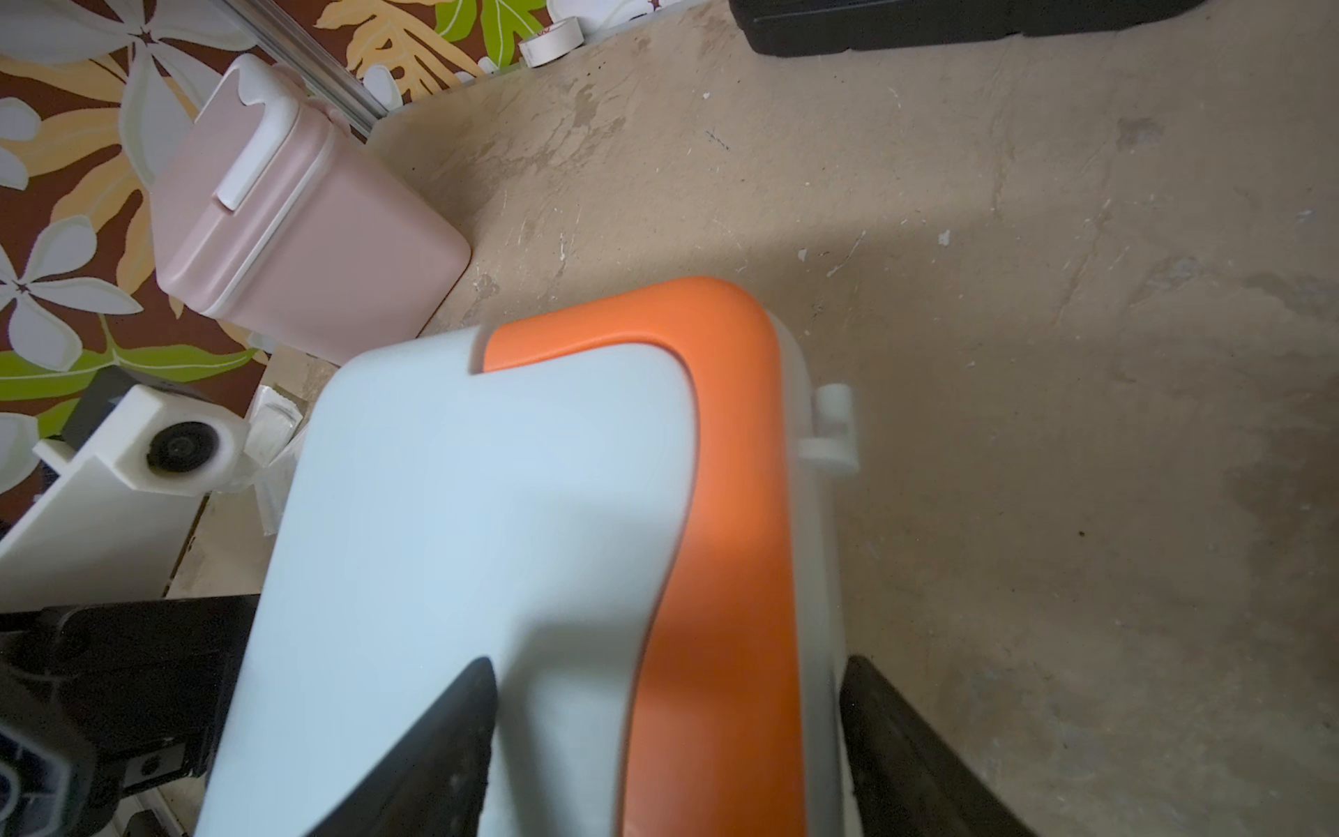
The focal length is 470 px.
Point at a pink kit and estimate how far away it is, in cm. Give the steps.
Location: (300, 245)
Endpoints: (233, 322), (362, 147)
Span in pixels = √((362 − 233)² + (322 − 147)²) = 217 px
True span ≈ 14.8 cm
Distance from the camera = focal length × true span ÷ span in pixels = 470 × 14.8 ÷ 217 = 32.1 cm
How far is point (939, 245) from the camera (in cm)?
24.0
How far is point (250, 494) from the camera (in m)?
0.490
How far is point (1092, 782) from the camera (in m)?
0.162
